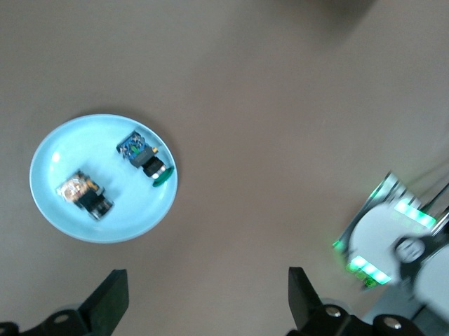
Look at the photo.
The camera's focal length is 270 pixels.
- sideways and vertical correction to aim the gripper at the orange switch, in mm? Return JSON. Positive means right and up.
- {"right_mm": -175, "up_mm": 13}
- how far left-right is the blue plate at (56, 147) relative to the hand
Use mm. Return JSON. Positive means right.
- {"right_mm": -211}
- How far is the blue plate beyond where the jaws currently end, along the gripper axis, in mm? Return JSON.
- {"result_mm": 192}
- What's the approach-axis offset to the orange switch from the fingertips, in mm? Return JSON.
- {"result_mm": 193}
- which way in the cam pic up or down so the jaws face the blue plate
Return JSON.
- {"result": "up"}
